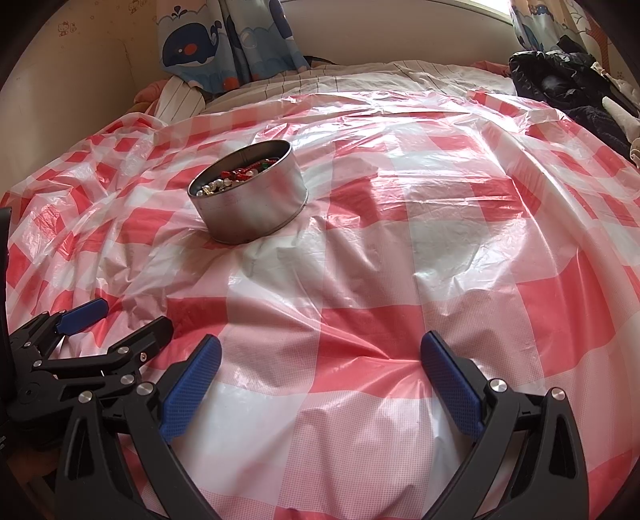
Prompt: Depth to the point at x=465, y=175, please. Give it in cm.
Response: Its depth is about 16.9 cm.

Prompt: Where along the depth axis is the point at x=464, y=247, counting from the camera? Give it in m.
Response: 0.132 m or so.

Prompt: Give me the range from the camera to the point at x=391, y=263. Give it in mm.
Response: Estimated at 137 mm.

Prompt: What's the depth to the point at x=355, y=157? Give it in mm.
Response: Roughly 222 mm.

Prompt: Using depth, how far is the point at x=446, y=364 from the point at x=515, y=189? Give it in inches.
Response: 6.3 in or so.

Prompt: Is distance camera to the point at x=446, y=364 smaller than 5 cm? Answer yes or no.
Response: no

